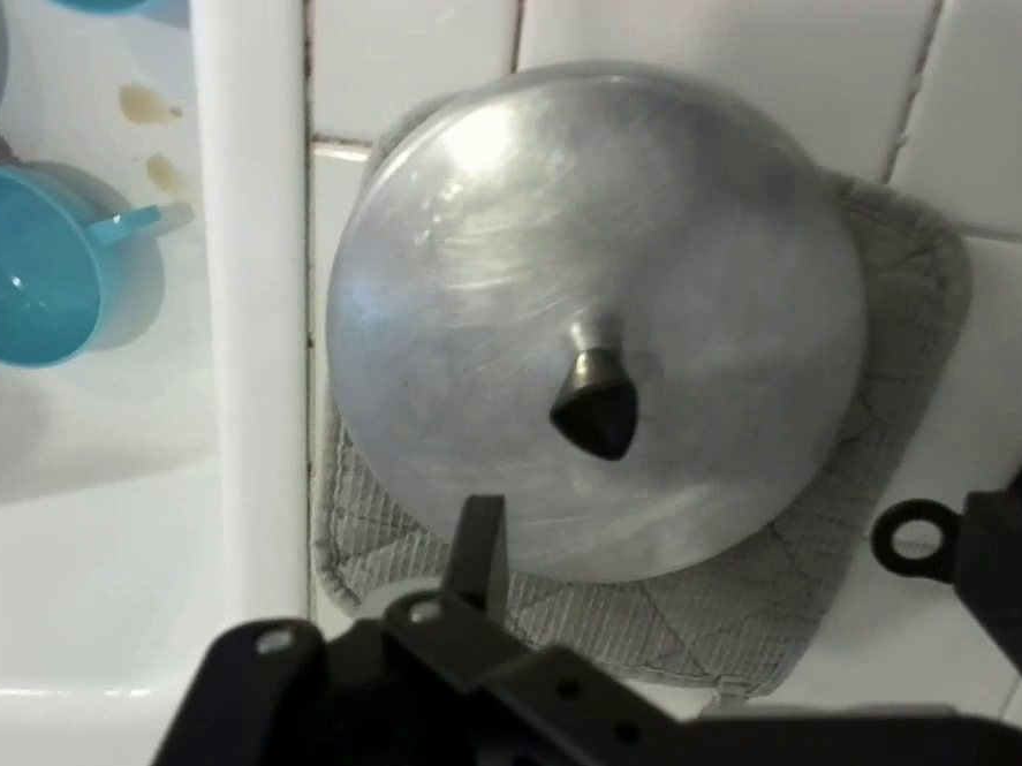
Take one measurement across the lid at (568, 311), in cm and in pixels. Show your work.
Physical size ~ 14.5 cm
Endpoints: (348, 225), (841, 418)
Size in the image = sqrt((841 - 348)**2 + (418 - 225)**2) = 529 px
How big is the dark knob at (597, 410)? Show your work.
Physical size ~ 2.4 cm
Endpoints: (580, 447), (620, 364)
Size in the image = sqrt((620 - 580)**2 + (447 - 364)**2) = 92 px
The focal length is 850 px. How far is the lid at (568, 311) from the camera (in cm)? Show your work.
Depth = focal length * physical size / size in the image = 850 * 14.5 / 529 = 23.3 cm
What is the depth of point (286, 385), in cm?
27.2
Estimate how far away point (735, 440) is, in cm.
24.0
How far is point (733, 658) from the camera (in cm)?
30.6
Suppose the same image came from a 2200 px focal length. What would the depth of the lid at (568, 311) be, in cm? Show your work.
Depth = focal length * physical size / size in the image = 2200 * 14.5 / 529 = 60.3 cm
